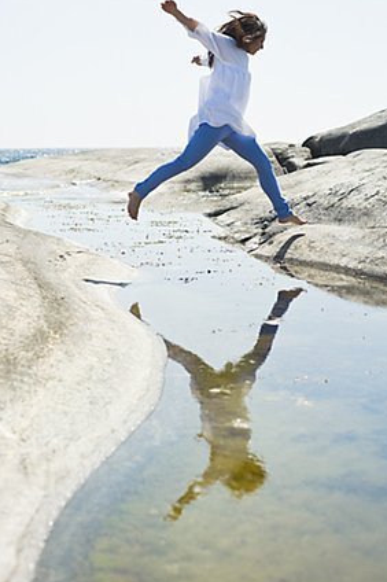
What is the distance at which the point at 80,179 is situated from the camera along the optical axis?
24.0m

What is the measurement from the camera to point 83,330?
169 inches

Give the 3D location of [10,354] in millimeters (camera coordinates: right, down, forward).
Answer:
(-832, 289, 3523)

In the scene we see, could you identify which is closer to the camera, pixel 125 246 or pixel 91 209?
pixel 125 246

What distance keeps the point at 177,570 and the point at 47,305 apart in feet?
8.49

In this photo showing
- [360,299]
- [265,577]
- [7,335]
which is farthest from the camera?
[360,299]

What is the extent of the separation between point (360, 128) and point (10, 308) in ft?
50.4

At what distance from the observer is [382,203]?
26.1 feet

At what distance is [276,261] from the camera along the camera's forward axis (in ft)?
25.6

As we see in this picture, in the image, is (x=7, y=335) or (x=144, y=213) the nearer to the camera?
(x=7, y=335)

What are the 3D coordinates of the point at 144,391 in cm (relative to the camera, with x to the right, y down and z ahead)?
(-23, 47, 365)

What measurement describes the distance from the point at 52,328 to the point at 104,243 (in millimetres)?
4822

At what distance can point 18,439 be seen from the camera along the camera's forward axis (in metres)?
2.81

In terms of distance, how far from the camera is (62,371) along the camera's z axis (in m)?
3.55

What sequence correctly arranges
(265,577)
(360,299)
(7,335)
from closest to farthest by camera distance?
(265,577) < (7,335) < (360,299)

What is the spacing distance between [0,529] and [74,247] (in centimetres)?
528

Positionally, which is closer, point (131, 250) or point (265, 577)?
point (265, 577)

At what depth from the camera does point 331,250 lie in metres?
7.55

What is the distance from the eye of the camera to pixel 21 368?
3.43 meters

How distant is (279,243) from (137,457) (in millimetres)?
5560

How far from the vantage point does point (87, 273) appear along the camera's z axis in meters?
6.46

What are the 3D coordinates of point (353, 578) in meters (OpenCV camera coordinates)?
(0.45, 0.80, 2.19)

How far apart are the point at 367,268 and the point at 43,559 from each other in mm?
5216
